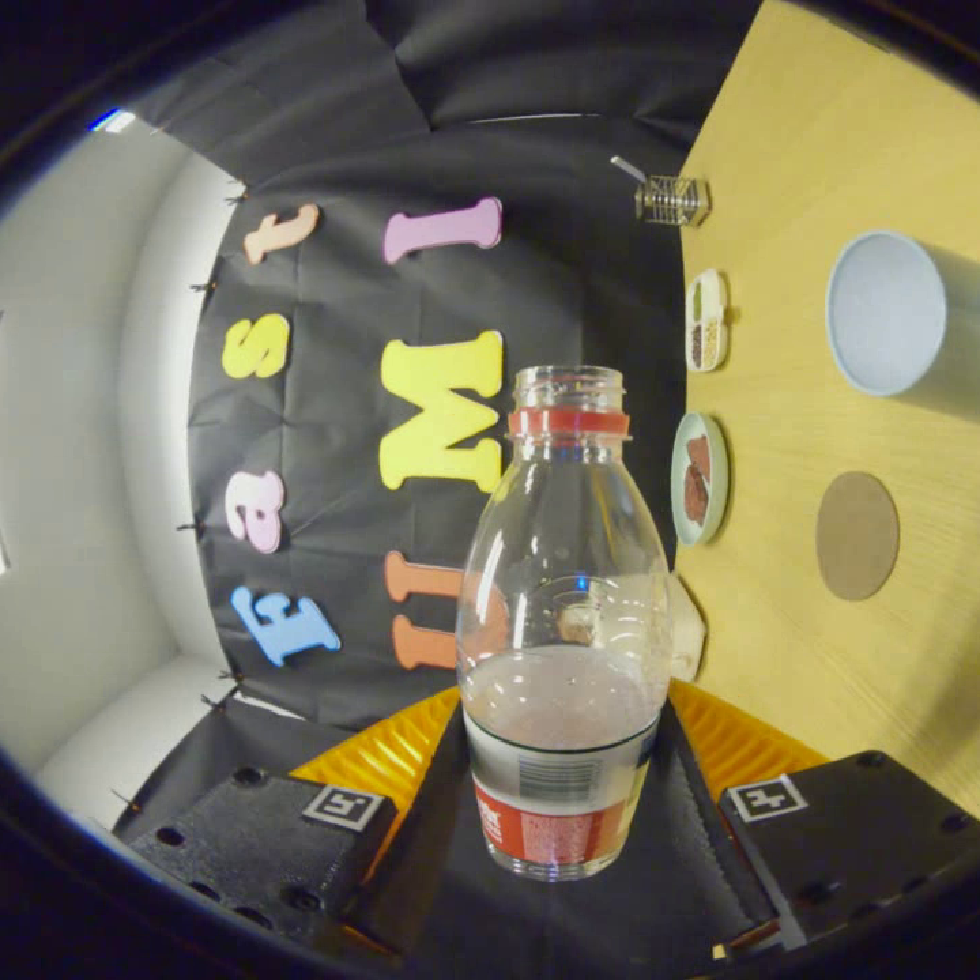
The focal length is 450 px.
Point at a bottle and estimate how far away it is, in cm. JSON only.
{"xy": [562, 603], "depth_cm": 10.0}
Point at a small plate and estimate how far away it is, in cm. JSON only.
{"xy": [696, 426], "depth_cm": 63.3}
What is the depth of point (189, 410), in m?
1.06
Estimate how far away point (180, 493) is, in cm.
117.2
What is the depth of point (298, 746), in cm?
90.2
